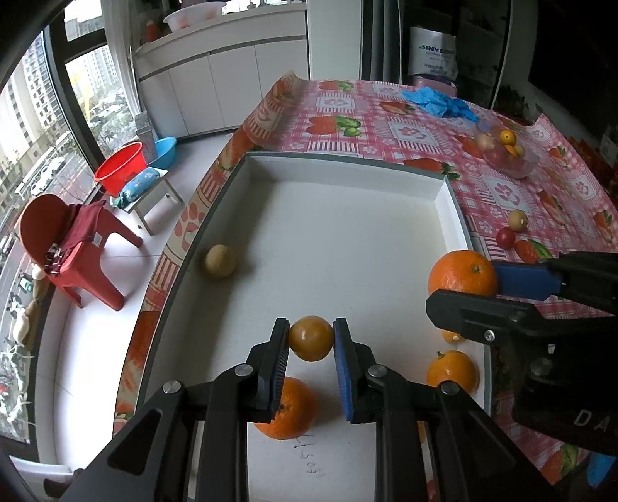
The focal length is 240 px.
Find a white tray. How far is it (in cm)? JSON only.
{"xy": [347, 170], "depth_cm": 22.5}
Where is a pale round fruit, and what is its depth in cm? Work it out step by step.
Pixel: (220, 260)
Endpoints: (211, 278), (229, 246)
Span in the image = sqrt((229 - 211)^2 + (278 - 246)^2) = 37 px
Physical span: about 2.7 cm
Depth = focal length * physical span / span in the image = 240 * 2.7 / 37 = 17.5 cm
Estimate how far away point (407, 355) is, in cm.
14.7
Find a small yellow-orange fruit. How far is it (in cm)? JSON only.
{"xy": [311, 338], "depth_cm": 11.0}
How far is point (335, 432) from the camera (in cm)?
12.1
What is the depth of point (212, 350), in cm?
15.1
